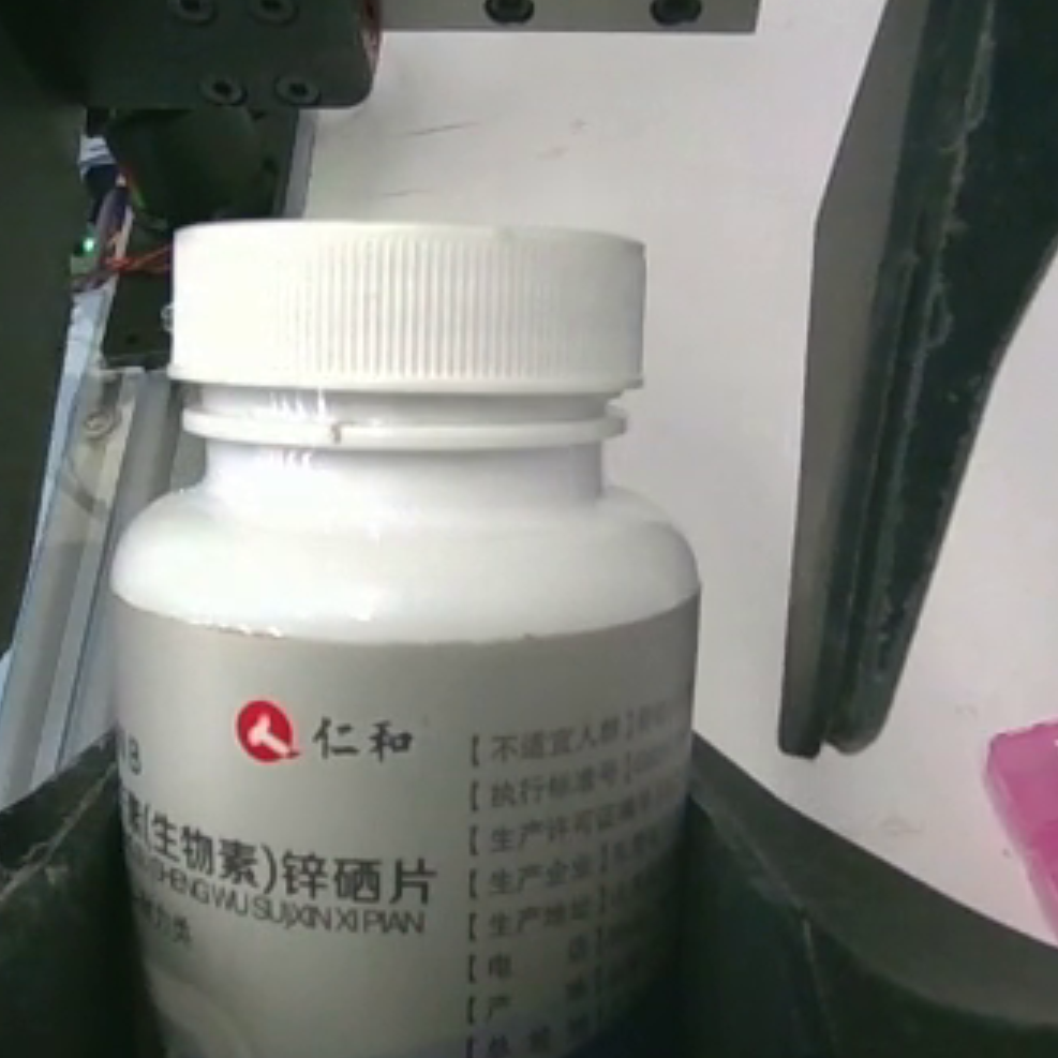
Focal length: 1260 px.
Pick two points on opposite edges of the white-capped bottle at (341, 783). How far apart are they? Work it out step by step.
True span ≈ 4.7 cm
Edges: (120, 783), (686, 783)
Apparent span = 686 - 120 = 566 px
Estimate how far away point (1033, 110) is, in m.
0.095
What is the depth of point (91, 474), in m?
0.500
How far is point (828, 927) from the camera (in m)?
0.081
